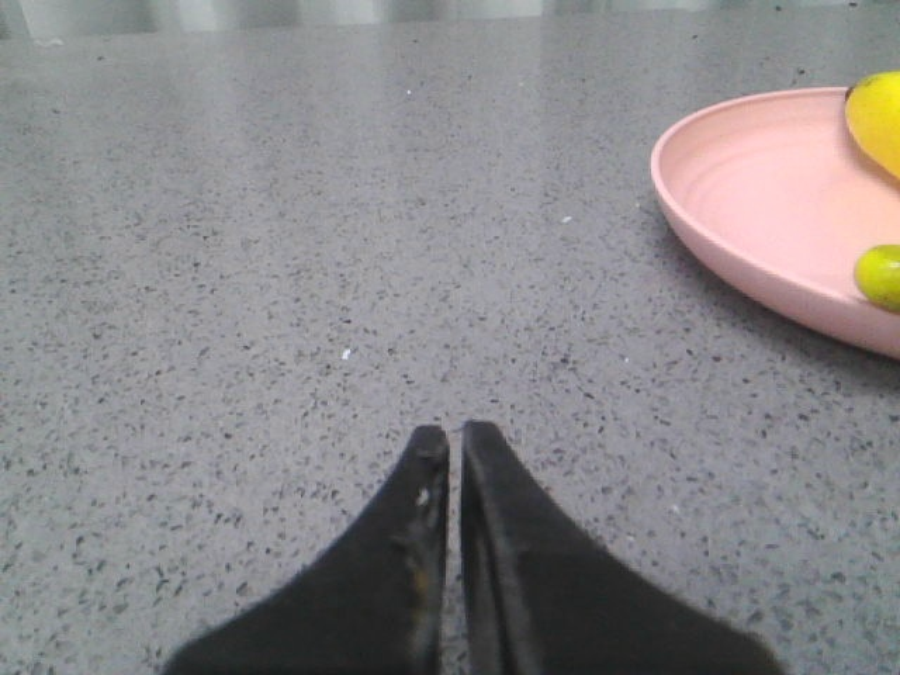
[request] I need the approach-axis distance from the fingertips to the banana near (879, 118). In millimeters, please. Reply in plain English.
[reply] Ignoring sideways offset, the banana near (879, 118) is ahead of the fingertips along the tool axis by 198 mm.
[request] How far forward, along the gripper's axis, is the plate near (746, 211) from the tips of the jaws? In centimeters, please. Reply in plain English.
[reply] The forward offset of the plate near (746, 211) from the gripper's fingertips along the tool axis is 18.0 cm.
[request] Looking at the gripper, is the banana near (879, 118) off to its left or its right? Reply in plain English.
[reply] Relative to my fingers, the banana near (879, 118) is on my right.
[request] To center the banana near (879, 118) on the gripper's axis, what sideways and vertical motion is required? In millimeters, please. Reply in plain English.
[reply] Aligning the claw with the banana near (879, 118) in the gripper's frame takes 180 mm to the right and 44 mm up.
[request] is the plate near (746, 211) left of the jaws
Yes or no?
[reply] No
